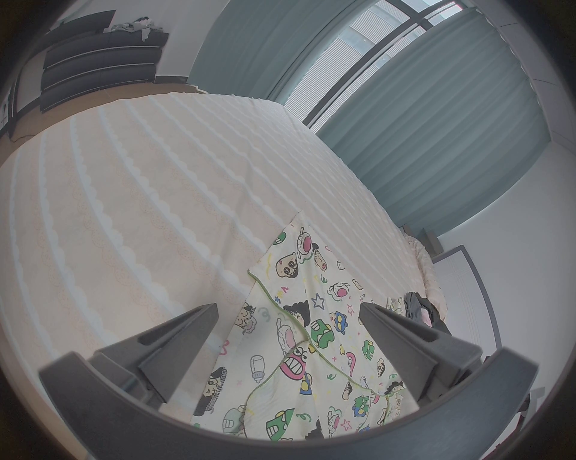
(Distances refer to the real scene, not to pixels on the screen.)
Straight-line distance, the point at (267, 240) to the point at (268, 307): 4.3 in.
Comparing the point at (256, 330) and the point at (332, 148), the more distant object is the point at (332, 148).
The Euclidean distance from the point at (332, 148) to the point at (373, 151) measures 14.0 in.
Looking through the camera, the point at (373, 151) is about 45.1 in away.
From the point at (265, 119) to the point at (256, 330) it is 29.3 in.
